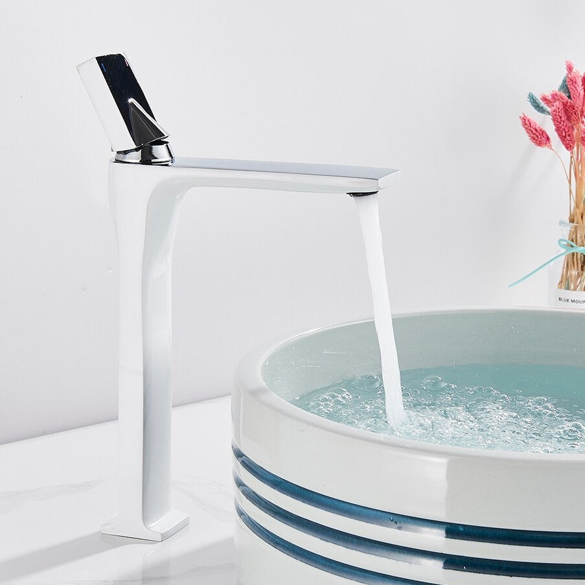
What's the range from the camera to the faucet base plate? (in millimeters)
815 mm
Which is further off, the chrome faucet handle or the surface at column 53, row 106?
The surface at column 53, row 106
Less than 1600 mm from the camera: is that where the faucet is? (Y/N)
Y
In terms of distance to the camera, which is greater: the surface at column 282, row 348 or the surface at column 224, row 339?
The surface at column 224, row 339
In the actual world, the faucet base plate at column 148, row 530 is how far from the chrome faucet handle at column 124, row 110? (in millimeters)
270 mm
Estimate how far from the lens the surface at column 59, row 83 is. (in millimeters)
992 mm
